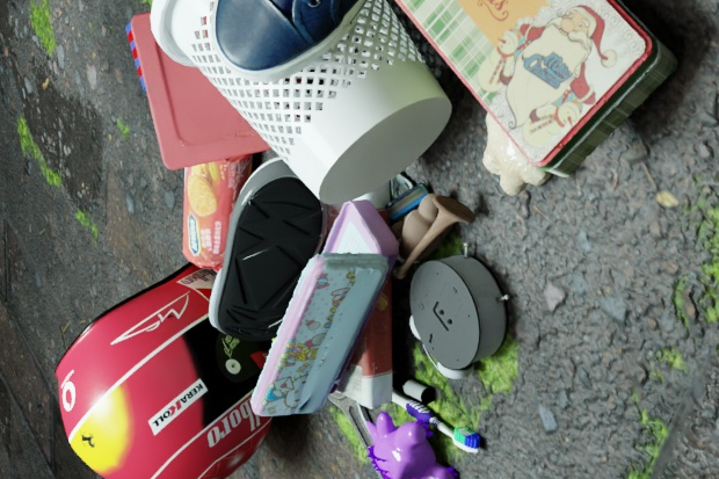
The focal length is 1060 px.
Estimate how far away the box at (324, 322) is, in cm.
96.0
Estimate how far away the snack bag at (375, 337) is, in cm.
101.6
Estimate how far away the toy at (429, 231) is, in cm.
91.5
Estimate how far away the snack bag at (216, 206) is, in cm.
121.1
